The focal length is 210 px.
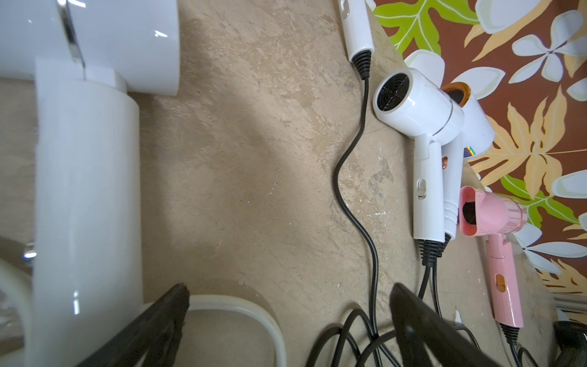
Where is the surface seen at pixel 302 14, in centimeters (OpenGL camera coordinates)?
(1.4, 19.1, -25.2)

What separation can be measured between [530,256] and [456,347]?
0.856 meters

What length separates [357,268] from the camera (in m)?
0.205

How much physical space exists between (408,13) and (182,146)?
1.528 feet

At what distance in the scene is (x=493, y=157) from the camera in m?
0.473

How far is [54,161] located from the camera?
78mm

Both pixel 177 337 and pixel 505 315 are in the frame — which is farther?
pixel 505 315

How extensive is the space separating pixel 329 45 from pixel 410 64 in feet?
0.883

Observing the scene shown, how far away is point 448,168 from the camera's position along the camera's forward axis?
0.984 ft

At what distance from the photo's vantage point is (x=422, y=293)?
0.239 metres

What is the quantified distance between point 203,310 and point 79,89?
12.3cm

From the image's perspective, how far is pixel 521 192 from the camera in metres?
0.494

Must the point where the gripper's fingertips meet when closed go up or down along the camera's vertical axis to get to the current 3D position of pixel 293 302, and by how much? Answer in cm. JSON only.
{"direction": "down", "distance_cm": 3.9}

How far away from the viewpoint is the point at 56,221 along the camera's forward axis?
0.246 feet

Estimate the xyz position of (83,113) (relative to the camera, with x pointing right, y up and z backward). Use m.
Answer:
(-0.086, 0.026, -0.085)

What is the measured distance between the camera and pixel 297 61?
22.7 centimetres

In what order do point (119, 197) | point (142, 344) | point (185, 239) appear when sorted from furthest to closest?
point (185, 239) → point (119, 197) → point (142, 344)

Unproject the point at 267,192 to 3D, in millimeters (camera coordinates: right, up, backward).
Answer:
(-20, -10, -170)

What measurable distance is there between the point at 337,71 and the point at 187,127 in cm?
20.1

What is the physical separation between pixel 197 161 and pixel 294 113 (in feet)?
0.347

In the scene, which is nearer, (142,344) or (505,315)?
(142,344)

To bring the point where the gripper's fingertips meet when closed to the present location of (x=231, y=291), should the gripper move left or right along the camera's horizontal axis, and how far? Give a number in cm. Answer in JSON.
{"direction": "left", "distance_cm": 4.1}

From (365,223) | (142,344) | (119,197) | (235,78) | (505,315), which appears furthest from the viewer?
(505,315)

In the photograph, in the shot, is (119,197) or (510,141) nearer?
(119,197)

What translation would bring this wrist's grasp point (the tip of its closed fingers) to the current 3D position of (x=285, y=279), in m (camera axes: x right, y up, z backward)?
(-0.005, -0.022, -0.066)

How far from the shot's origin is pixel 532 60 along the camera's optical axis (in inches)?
13.60

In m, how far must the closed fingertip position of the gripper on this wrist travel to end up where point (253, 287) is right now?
0.062
